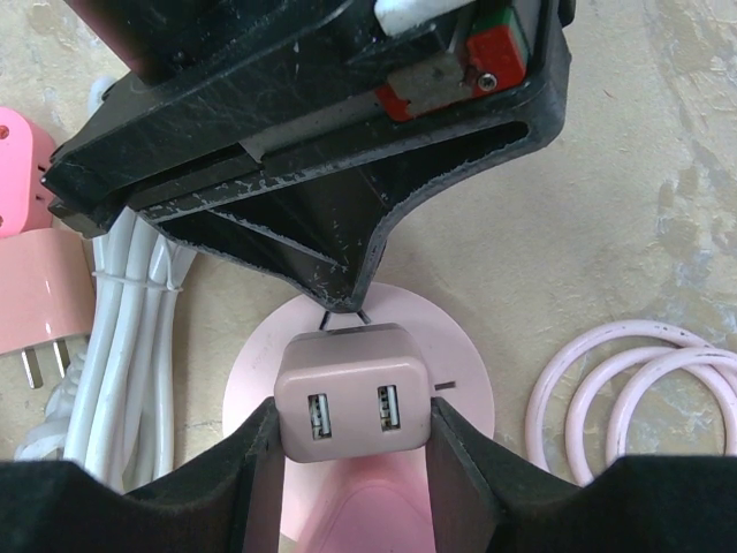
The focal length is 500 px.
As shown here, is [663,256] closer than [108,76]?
No

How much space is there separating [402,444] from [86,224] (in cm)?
9.1

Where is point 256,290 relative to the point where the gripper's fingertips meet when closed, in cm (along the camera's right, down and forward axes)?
(-4.5, -2.2, 6.5)

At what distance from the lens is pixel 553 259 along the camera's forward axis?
0.22 m

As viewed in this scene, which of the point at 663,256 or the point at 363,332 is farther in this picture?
the point at 663,256

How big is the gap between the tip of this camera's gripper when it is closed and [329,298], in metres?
0.03

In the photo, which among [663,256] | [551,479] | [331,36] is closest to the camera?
[551,479]

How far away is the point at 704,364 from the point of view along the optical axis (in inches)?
8.53

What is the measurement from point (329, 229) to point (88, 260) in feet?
0.43

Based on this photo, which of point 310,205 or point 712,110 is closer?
point 310,205

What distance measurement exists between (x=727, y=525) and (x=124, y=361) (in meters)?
0.18

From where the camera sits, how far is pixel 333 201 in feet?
0.40

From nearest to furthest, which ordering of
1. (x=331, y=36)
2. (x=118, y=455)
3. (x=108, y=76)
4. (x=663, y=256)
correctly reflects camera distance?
(x=331, y=36) < (x=118, y=455) < (x=108, y=76) < (x=663, y=256)

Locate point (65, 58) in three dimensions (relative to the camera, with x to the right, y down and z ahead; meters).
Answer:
(-0.130, -0.093, 0.212)

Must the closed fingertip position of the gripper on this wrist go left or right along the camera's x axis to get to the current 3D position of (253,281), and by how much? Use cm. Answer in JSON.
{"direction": "left", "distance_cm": 4.6}

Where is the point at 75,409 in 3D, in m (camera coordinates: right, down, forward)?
(-0.099, 0.045, 0.167)

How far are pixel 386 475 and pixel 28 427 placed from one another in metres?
0.16

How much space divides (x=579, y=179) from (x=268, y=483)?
19.0 centimetres

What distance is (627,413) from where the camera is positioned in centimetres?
20.9

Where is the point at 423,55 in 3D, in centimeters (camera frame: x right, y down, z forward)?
(0.7, -2.8, 6.3)

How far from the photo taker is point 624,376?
8.59 inches

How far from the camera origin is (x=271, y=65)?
0.223 ft

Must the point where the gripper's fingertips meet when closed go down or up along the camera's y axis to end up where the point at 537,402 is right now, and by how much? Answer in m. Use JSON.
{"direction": "down", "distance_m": 0.026}

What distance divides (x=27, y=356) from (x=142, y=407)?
56mm

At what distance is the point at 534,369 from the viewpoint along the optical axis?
21.7cm

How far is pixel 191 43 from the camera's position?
78 mm

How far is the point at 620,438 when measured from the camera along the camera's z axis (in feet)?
0.69
